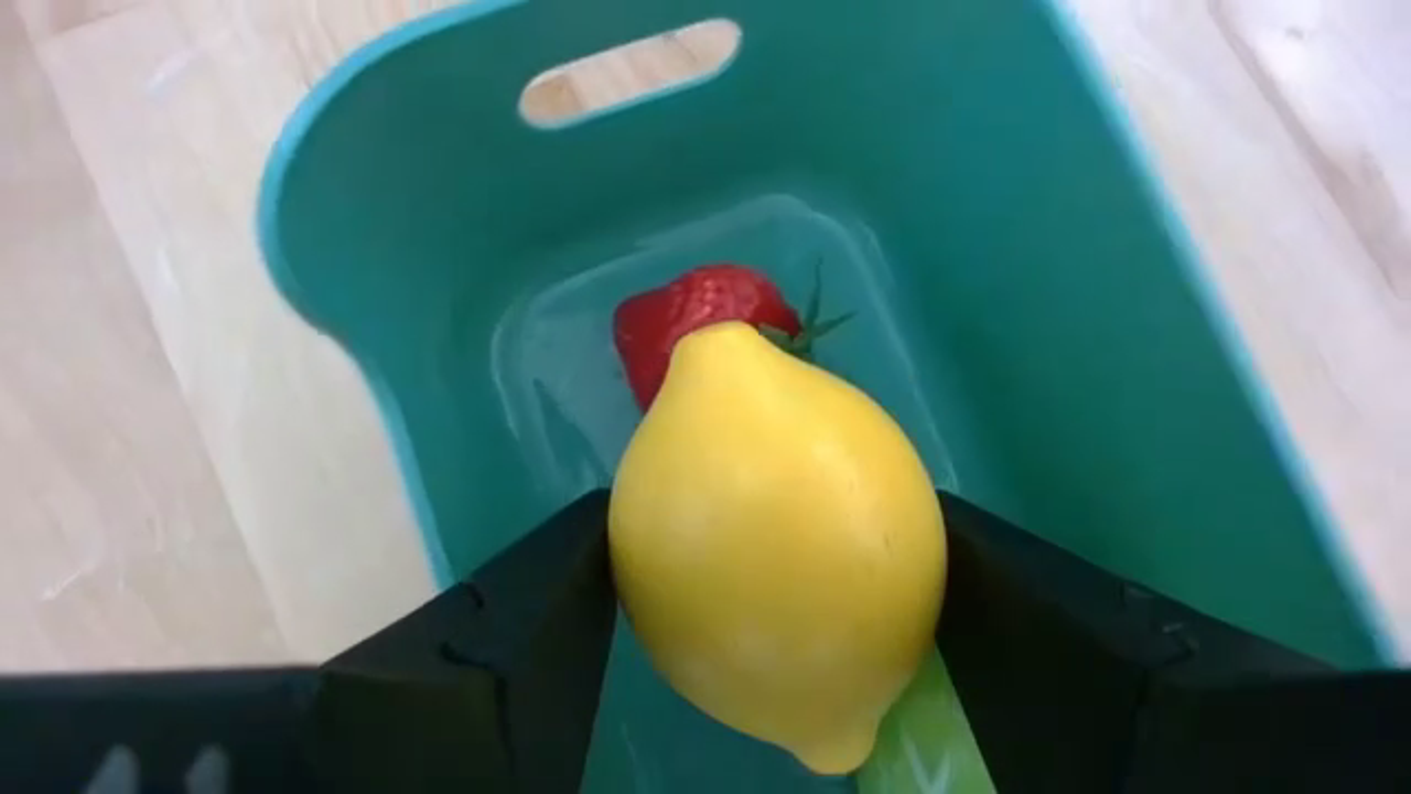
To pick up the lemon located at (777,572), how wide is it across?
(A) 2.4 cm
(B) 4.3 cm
B
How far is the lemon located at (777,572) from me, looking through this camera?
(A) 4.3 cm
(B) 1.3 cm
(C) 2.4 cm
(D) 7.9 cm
D
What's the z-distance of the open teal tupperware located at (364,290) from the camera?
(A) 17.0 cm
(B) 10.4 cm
B
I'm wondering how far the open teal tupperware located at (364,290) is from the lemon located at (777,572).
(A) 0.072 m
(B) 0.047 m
A
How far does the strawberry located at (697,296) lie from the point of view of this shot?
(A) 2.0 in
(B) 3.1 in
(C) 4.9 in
C
